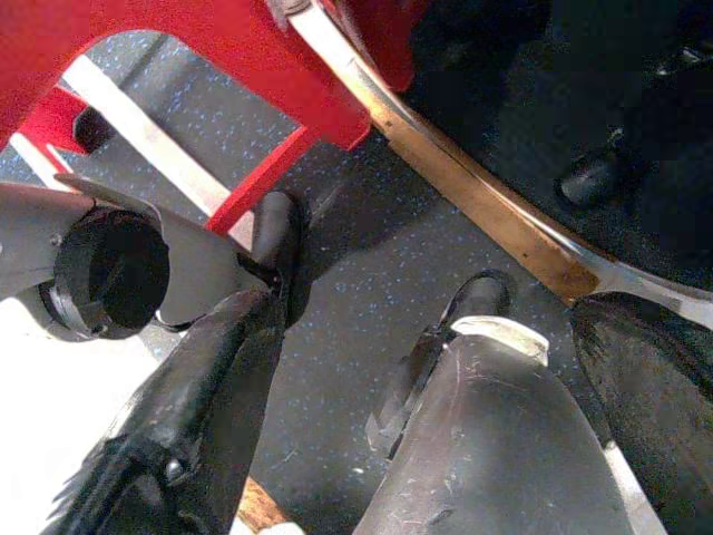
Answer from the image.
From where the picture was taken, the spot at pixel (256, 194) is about 54.2 cm away.
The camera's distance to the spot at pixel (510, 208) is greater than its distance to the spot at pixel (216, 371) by 53.1 cm.
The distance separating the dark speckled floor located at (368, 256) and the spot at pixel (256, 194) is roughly 18.2 cm.
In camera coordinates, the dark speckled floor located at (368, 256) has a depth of 63.7 cm.
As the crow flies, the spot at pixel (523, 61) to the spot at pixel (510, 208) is 17.9 cm.
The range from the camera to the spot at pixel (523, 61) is 53.7 cm.
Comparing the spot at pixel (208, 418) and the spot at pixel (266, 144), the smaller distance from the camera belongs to the spot at pixel (208, 418).
